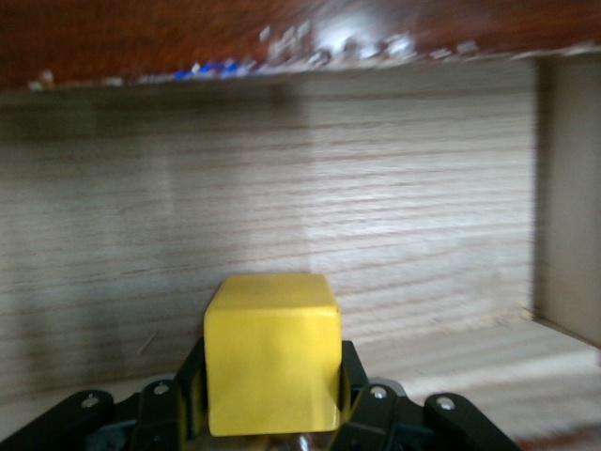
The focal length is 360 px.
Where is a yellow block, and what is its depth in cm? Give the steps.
Position in the image: (272, 324)
Endpoints: (206, 356), (341, 351)
Span in the image = sqrt((341 - 206)^2 + (356 - 351)^2) = 135 px
True span ≈ 4.9 cm
Distance = focal length * true span / span in the image = 360 * 4.9 / 135 = 13.1 cm
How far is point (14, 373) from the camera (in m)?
0.175
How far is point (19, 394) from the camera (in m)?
0.175
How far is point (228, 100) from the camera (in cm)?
17.2
